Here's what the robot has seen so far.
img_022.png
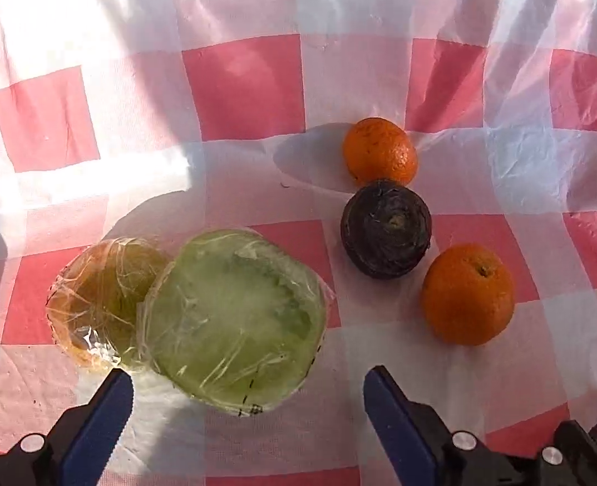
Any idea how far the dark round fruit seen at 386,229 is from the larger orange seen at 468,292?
Close to 0.042 m.
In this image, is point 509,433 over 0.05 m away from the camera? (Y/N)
Y.
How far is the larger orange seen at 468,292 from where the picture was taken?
About 0.117 m from the camera.
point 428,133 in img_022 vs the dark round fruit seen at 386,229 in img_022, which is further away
The more distant is point 428,133 in img_022.
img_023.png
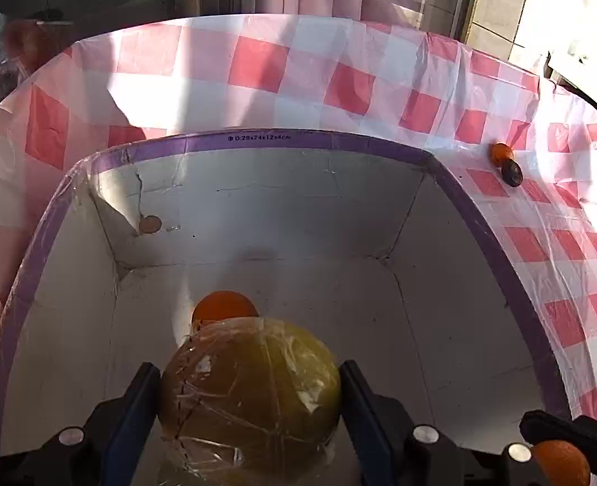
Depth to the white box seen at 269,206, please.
0.256 m or so.
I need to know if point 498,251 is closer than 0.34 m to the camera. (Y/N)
Y.
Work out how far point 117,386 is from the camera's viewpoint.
About 0.204 m from the camera.
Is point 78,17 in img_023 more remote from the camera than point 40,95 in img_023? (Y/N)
Y.
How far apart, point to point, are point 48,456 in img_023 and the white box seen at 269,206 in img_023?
Just about 0.220 m.
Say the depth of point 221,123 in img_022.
It's 0.168 m away.
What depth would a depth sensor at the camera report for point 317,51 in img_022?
Approximately 0.150 m.
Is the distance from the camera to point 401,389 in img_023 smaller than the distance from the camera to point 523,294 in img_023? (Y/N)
N.
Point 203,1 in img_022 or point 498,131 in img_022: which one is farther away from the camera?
The more distant is point 498,131 in img_022.
